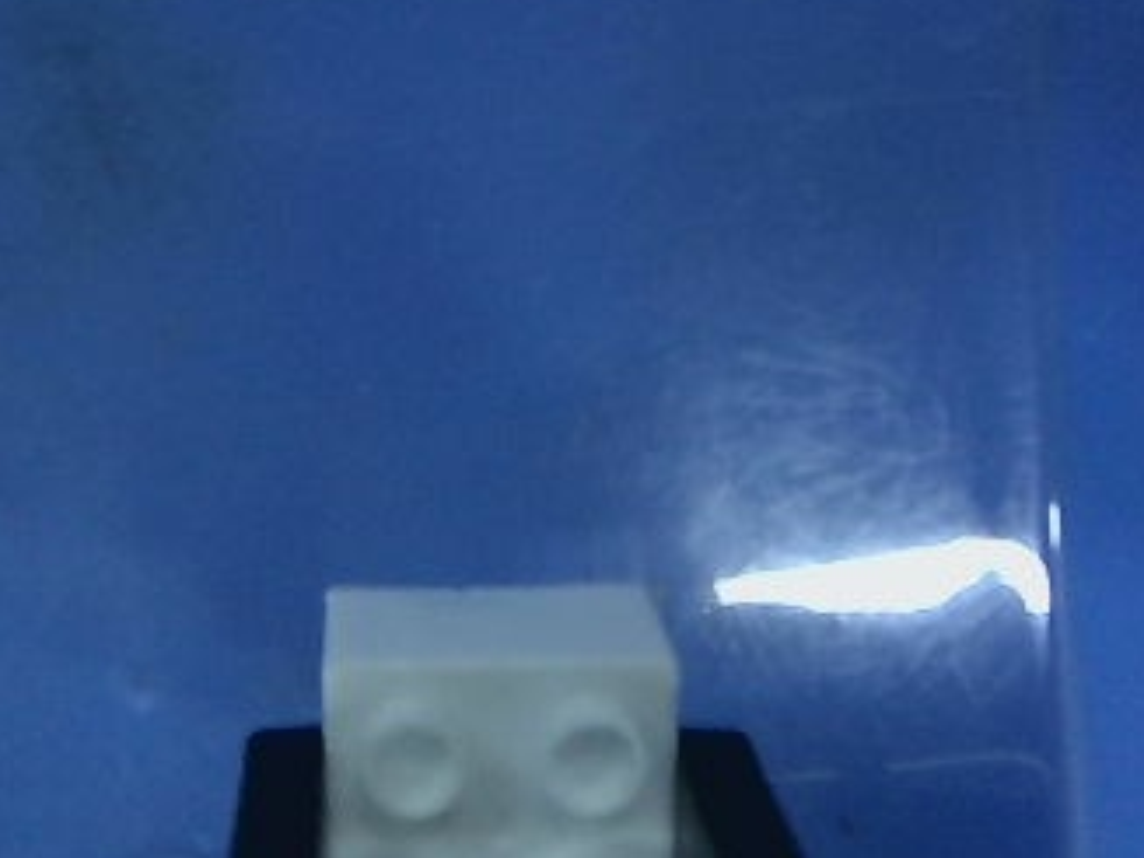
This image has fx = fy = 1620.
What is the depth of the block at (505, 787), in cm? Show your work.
Real size ≈ 3.2 cm
Edges: (327, 787), (673, 787)
Apparent size = 673 - 327 = 346 px
Depth = focal length × real size / apparent size = 1620 × 3.2 / 346 = 15.0 cm
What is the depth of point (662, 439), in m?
0.19
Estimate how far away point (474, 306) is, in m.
0.19
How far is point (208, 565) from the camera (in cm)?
18.9
